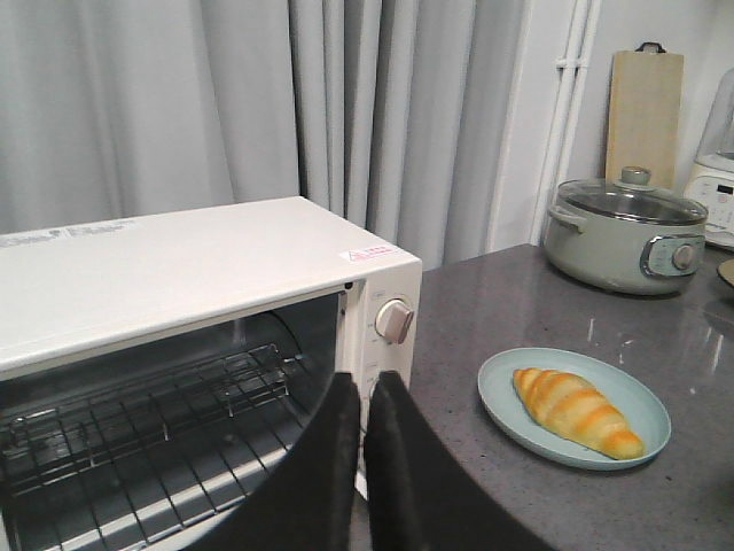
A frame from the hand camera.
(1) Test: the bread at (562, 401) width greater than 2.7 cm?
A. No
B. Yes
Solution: B. Yes
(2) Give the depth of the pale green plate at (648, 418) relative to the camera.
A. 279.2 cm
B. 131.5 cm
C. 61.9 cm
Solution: C. 61.9 cm
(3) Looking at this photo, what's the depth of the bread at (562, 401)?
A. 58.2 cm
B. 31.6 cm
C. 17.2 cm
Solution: A. 58.2 cm
